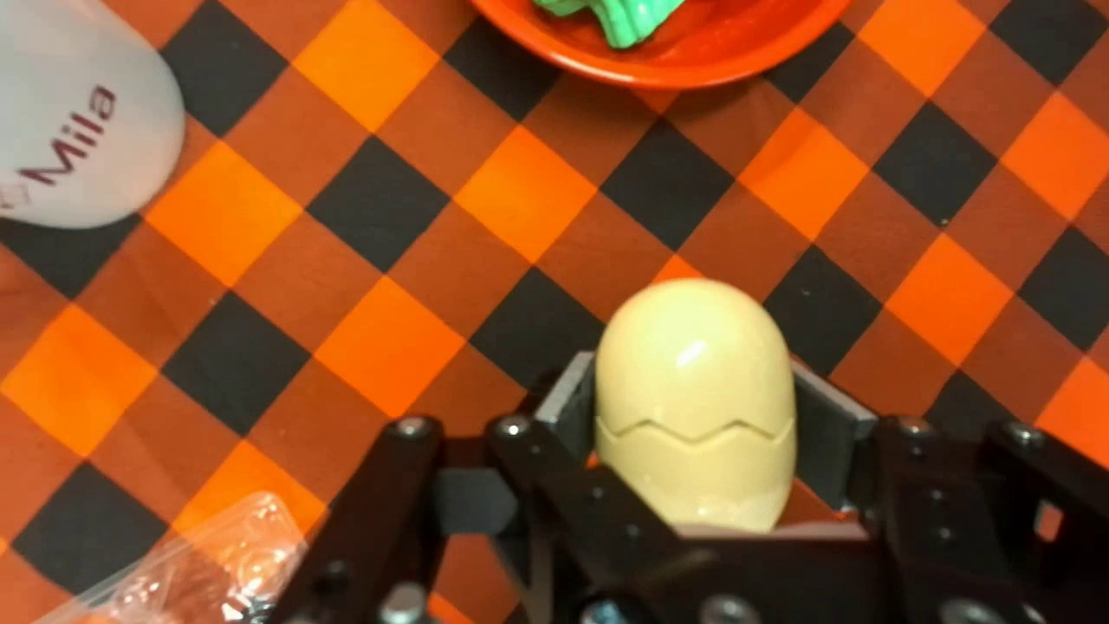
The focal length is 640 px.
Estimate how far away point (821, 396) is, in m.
0.151
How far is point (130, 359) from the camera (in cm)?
24.3
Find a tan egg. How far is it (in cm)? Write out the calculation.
Pixel: (695, 378)
Edge pixels: (695, 279), (695, 524)
Apparent size = 524 − 279 = 245 px
Actual size ≈ 5.5 cm
Depth = focal length × actual size ÷ apparent size = 640 × 5.5 ÷ 245 = 14.4 cm
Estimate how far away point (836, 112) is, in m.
0.268
